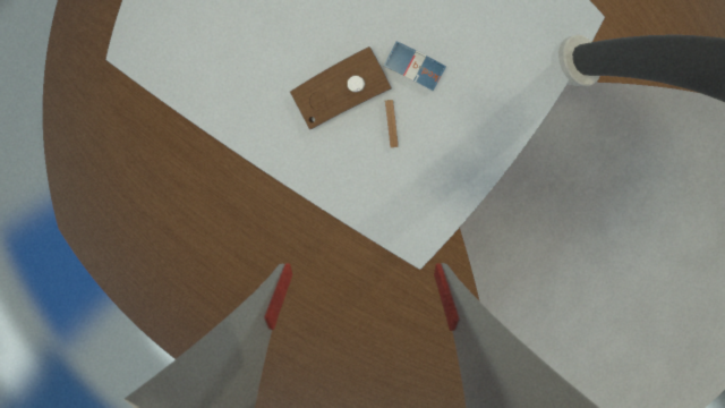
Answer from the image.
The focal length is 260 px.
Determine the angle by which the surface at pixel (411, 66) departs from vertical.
90°
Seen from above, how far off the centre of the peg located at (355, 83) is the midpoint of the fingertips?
11.2cm
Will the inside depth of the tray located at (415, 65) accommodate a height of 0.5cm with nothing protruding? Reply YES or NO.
YES
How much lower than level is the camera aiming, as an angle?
64°
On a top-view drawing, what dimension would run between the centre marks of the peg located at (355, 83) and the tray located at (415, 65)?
9.5cm
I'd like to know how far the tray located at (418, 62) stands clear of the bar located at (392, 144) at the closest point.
4.2cm
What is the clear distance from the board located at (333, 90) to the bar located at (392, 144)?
1.2cm
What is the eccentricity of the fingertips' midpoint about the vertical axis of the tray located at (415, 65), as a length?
12.2cm
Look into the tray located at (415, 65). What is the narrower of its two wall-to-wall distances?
4.1cm
